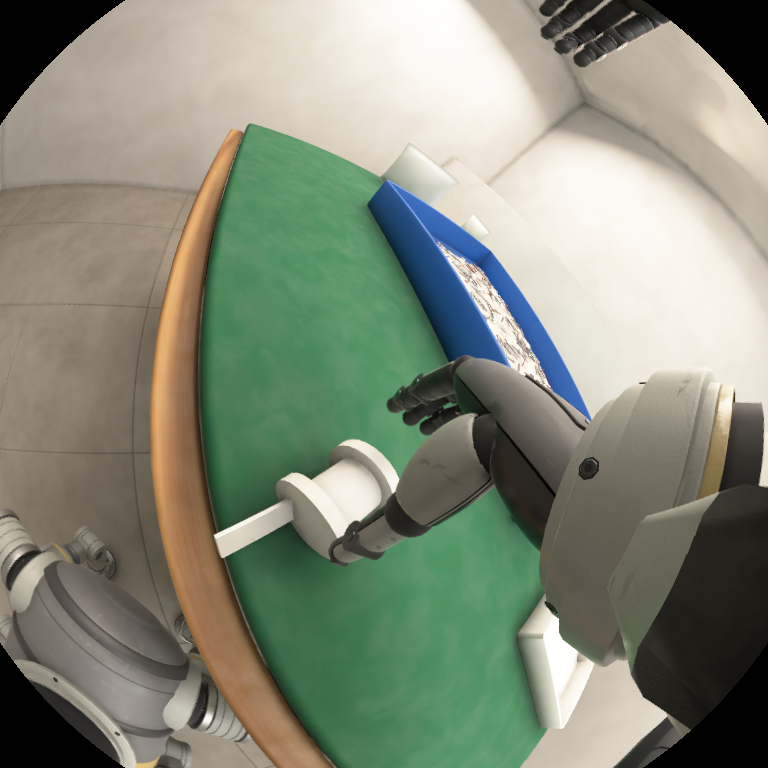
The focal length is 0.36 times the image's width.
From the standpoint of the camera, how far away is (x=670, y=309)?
0.98 metres

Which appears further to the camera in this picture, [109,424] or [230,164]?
[109,424]

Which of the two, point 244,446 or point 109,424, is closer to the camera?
point 244,446

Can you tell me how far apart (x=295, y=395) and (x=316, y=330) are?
89 millimetres

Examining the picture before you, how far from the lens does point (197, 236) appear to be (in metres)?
0.30

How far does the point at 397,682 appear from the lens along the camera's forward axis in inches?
5.61

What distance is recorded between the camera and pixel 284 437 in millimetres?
217

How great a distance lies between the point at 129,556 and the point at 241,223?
0.90 m

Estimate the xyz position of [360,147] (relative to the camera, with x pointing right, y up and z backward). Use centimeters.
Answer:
(-15.9, 159.9, -140.8)

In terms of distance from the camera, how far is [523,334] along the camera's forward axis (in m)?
0.79

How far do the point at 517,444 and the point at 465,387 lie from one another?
37 mm

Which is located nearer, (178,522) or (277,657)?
(277,657)

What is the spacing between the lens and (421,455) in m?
0.08

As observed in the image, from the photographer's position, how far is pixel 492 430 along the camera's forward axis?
72 millimetres

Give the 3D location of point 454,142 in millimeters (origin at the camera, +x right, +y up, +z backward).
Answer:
(527, 1805, -1488)

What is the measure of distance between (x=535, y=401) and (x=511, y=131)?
260.7 cm

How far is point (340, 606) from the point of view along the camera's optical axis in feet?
0.55

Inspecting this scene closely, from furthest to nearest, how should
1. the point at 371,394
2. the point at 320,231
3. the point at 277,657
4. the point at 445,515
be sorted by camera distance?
the point at 320,231 > the point at 371,394 > the point at 277,657 > the point at 445,515

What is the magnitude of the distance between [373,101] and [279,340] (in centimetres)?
191.2

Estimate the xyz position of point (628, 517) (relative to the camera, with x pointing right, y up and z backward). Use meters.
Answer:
(0.032, -0.018, -0.024)

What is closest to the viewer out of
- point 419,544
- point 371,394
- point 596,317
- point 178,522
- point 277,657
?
point 277,657

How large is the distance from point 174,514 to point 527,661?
453 mm

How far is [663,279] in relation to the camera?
3.260 ft
